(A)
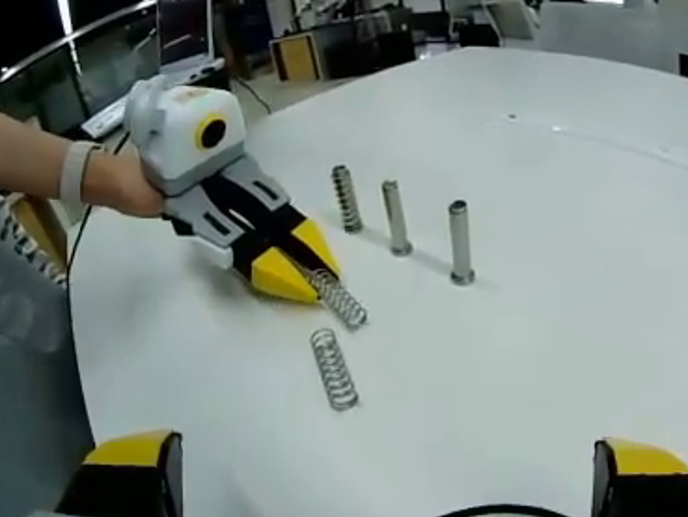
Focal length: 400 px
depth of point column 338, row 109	68.9 cm.
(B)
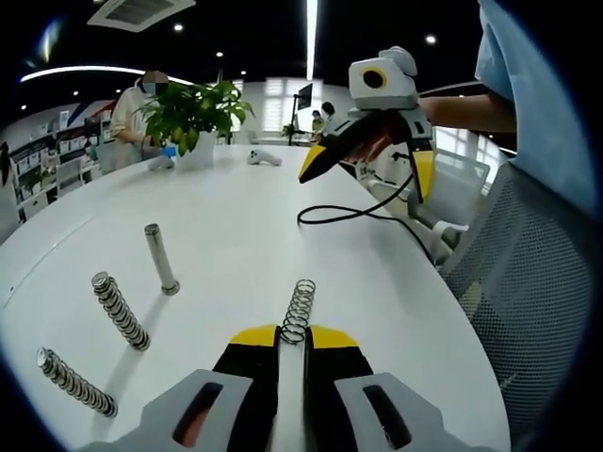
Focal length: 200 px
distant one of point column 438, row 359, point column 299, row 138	Point column 299, row 138.
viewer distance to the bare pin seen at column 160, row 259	12.1 cm.
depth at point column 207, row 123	50.7 cm.
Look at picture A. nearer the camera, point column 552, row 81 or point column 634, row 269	Point column 634, row 269.
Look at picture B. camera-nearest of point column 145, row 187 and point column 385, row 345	Point column 385, row 345.
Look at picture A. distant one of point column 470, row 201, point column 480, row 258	Point column 470, row 201.
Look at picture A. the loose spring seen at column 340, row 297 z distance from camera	25.9 cm.
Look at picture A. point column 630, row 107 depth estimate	47.2 cm.
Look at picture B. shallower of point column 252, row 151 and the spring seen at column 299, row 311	The spring seen at column 299, row 311.
